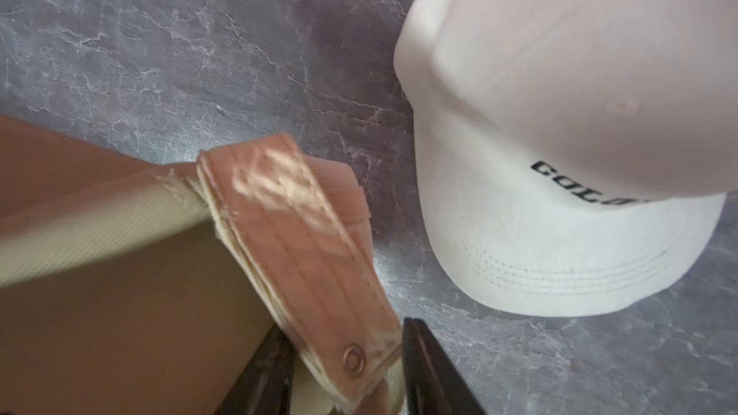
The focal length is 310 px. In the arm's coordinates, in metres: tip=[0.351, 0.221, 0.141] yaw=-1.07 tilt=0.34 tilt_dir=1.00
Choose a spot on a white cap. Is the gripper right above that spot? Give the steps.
White cap: at (593, 49)
Spot straight below the gripper: (376, 207)
Error right in the image ~ 0.071 m
Error up in the image ~ 0.081 m
Image right, in the arm's axes = (cos(yaw), sin(yaw)) = (cos(-1.07), sin(-1.07)) = (0.480, -0.877)
Image up, in the arm's axes = (-sin(yaw), cos(yaw)) = (0.877, 0.480)
Move = error right * image right + error up * image up = 0.071 * (0.480, -0.877) + 0.081 * (0.877, 0.480) = (0.105, -0.023) m
New position = tip + move = (0.351, 0.221) + (0.105, -0.023) = (0.456, 0.198) m
Length of the move = sqrt(0.105**2 + (-0.023)**2) = 0.107 m
Lined up (within 0.02 m)? 0.107 >= 0.02, so no
